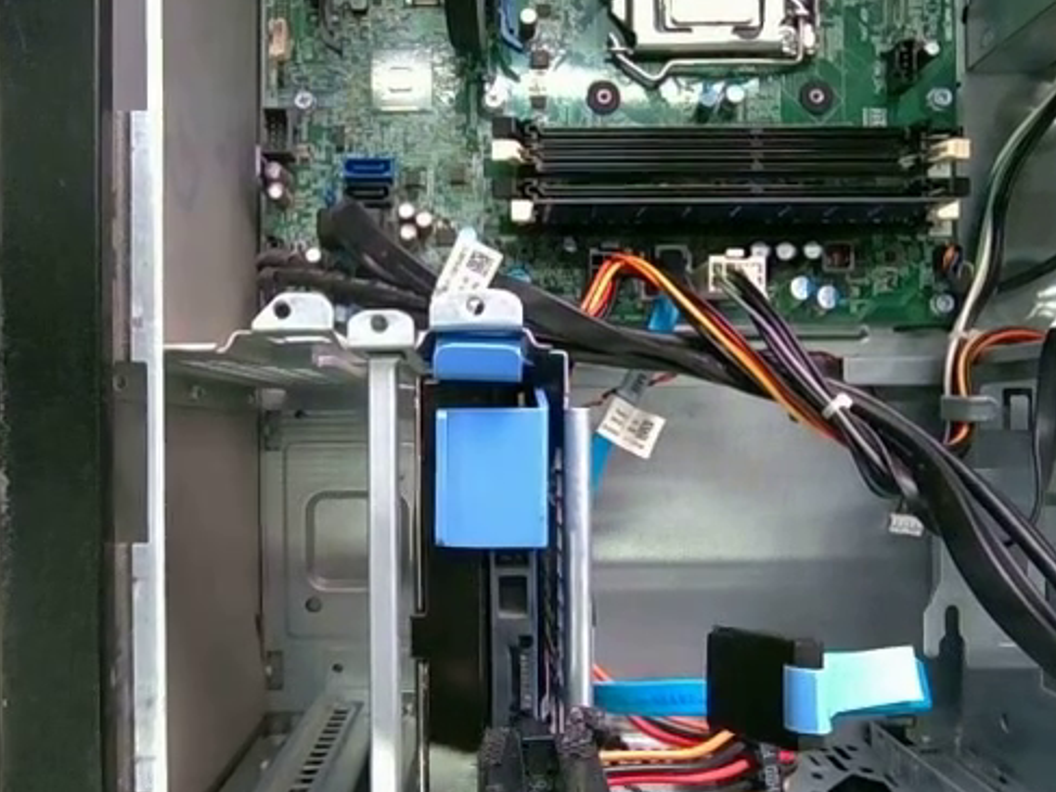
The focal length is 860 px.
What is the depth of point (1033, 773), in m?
0.267
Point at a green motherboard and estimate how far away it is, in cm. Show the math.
Location: (367, 79)
Opposite edges: (265, 112), (955, 112)
Size in the image = 955 - 265 = 690 px
True size ≈ 24.2 cm
Depth = focal length × true size / size in the image = 860 × 24.2 / 690 = 30.2 cm
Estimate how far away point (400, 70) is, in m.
0.301
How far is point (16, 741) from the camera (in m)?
0.144
